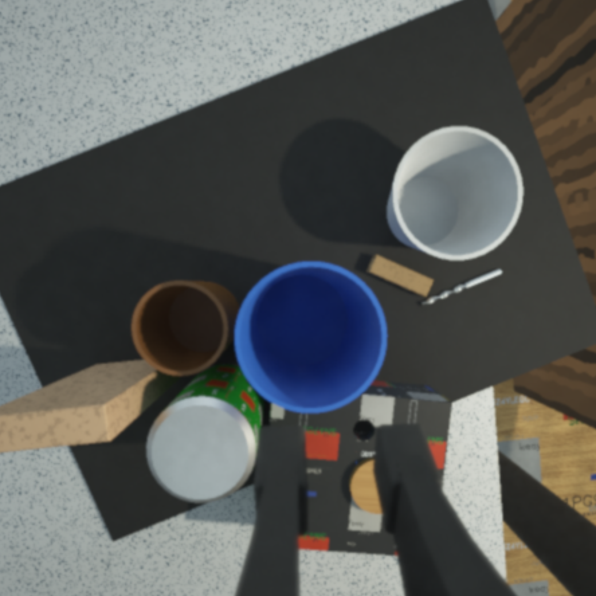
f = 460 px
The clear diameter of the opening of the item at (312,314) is 8.0cm.
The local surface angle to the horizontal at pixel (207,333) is 0°.
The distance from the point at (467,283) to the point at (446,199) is 7.4cm.
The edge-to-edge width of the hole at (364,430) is 1.6cm.
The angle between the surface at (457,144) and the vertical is 10°.
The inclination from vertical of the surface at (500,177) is 10°.
